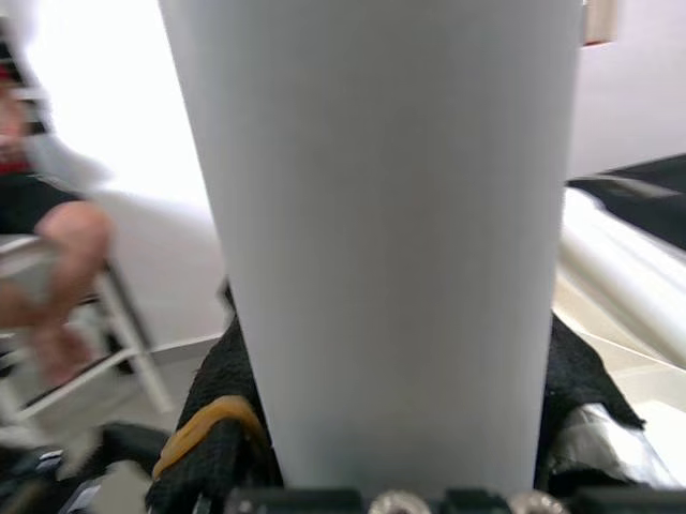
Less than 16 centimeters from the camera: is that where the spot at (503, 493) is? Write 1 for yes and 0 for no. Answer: 1
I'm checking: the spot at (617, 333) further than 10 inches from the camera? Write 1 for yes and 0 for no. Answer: 1
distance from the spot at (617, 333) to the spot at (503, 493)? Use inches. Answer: Best guess: 13 inches.
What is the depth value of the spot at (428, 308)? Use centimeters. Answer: The depth is 6 centimeters.
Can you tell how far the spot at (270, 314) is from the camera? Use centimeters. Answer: Looks like 6 centimeters.
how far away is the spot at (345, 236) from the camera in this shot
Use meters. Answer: Around 0.05 meters.
